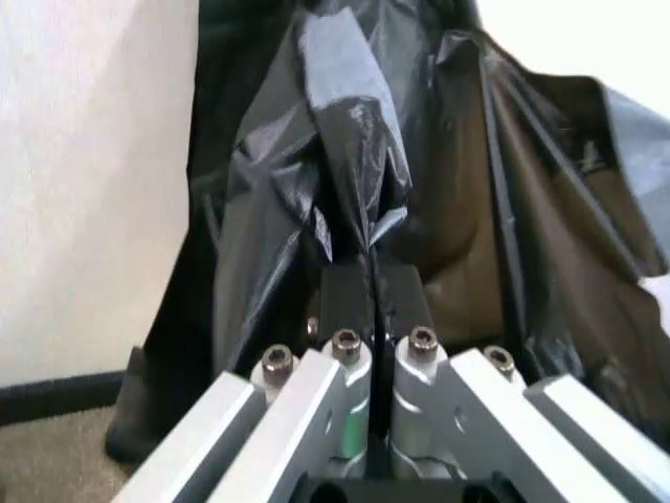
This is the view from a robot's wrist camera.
What distance separates point <537, 57> from point <8, 151> (cm)? No need to be exact. -> 60
please estimate depth for point <37, 475>
Report lengths in cm. No need to be exact. -> 40
How far is it from point <140, 314> over to point <590, 33> (cm)? No need to be exact. -> 66
